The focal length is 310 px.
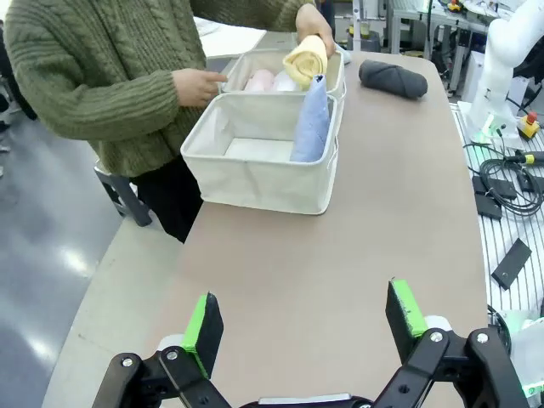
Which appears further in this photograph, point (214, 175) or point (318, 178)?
point (214, 175)

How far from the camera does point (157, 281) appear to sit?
154.4 centimetres

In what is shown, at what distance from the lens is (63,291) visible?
158.2 cm

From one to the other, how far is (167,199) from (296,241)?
0.503 meters

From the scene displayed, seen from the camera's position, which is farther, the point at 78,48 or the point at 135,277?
the point at 135,277

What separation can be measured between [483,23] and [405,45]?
1.043 metres

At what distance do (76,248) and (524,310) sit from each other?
228.2 centimetres

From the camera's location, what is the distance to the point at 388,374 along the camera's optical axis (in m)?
0.407

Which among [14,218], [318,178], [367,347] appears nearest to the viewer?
[367,347]

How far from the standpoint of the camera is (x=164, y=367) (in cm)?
9.0

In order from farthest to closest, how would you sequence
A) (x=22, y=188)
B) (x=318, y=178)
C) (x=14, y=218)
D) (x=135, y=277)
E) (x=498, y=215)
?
(x=22, y=188), (x=14, y=218), (x=135, y=277), (x=498, y=215), (x=318, y=178)

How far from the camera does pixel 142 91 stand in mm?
495

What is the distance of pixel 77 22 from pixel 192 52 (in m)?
0.302

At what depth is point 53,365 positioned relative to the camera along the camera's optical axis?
4.223ft

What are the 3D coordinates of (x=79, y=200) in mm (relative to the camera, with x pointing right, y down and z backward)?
(-1475, -53, -2071)

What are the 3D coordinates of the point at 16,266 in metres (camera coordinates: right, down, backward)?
(-1.952, 0.458, -1.763)

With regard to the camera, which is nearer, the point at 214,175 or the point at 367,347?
the point at 367,347

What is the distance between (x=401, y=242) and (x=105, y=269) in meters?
1.670

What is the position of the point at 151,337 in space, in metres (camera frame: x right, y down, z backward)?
(-0.214, 0.236, -0.494)

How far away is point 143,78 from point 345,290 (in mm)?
528

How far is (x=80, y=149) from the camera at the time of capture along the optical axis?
251.1 cm

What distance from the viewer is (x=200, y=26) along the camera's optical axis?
1.397 metres

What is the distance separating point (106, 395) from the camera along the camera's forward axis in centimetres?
7.3
